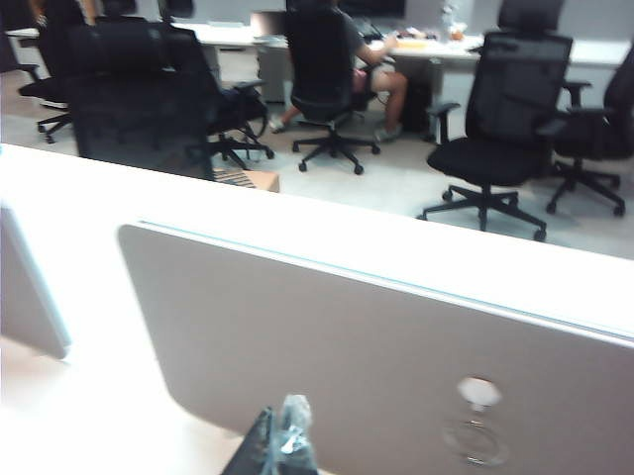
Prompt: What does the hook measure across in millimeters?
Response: 36 mm.

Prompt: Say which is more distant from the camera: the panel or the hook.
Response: The panel.

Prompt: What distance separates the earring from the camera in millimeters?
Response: 448 mm.

